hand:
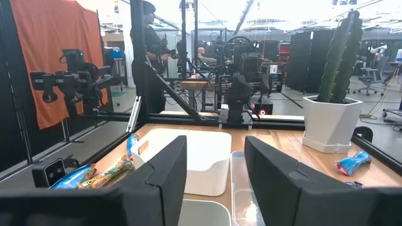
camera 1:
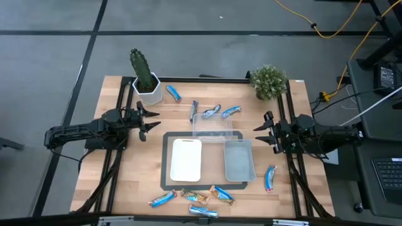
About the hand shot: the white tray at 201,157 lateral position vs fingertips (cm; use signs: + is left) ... +1.0
